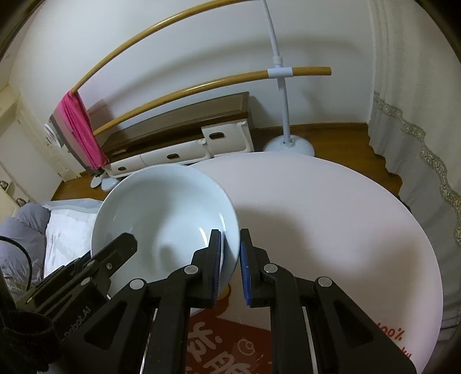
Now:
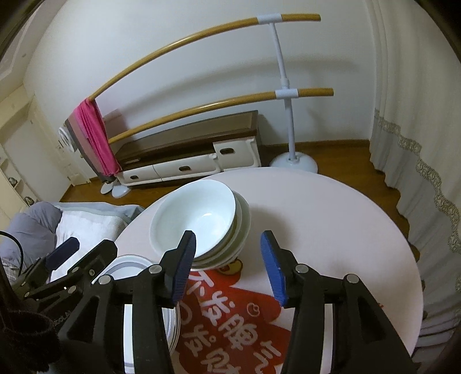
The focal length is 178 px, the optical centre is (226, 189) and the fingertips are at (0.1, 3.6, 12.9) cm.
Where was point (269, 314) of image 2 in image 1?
[266, 352]
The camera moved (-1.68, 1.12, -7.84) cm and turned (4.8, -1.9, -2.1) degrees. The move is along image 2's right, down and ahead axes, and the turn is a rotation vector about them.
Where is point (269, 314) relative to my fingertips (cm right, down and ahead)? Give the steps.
Match in image 1: (266, 352)
Lens distortion: too large to triangulate
Depth ≈ 17.5 cm
Right of the camera ≈ 5.2 cm
Down from the camera ≈ 15.4 cm
Offset = (right, down, depth) - fingertips = (5.2, 15.4, 17.5) - (0.1, 3.6, 12.9) = (5.1, 11.8, 4.6) cm
Between the fingers? no
